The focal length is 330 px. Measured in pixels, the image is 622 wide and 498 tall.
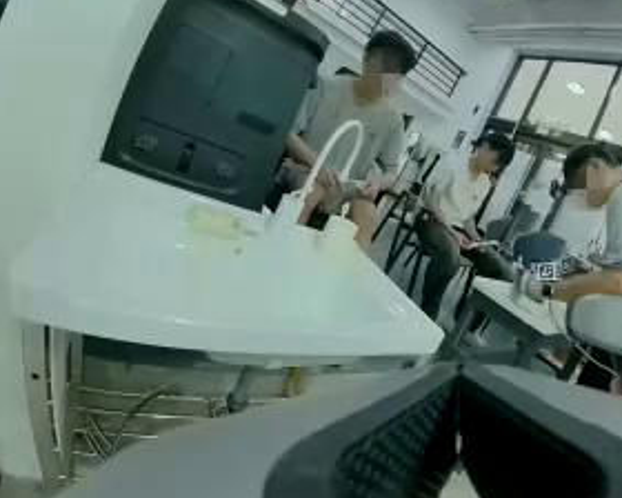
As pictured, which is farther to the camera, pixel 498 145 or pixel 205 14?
pixel 498 145

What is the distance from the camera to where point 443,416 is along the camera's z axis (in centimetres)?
9.6

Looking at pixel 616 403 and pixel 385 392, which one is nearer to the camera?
pixel 616 403

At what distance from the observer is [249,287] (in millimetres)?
703

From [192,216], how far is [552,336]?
121.2 centimetres

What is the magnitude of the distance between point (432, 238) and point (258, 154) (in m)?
1.013

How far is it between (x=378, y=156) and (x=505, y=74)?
246.22 inches

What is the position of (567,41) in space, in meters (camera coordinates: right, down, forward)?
(4.222, -3.754, 3.993)

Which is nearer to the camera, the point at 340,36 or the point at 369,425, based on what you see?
the point at 369,425

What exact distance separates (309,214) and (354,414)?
4.344 feet

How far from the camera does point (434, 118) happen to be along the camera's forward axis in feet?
21.450

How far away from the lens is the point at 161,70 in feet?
2.721

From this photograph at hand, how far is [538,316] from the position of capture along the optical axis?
3.662 feet

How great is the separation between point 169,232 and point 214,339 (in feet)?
0.893

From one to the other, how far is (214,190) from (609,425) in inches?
41.20

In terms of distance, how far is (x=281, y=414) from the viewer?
9.2cm

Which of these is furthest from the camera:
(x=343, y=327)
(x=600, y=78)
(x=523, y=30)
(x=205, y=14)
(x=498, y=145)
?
(x=523, y=30)

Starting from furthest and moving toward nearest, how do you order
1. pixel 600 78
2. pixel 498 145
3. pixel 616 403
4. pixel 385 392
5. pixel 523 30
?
pixel 523 30, pixel 600 78, pixel 498 145, pixel 385 392, pixel 616 403

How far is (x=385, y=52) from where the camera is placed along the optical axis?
1255 millimetres

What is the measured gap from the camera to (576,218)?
13.286 ft

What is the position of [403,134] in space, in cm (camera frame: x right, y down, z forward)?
(42.5, -56.4, 155.7)

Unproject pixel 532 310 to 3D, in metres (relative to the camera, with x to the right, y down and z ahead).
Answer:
(0.861, 0.281, 1.154)

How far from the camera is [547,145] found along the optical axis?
4.726 metres
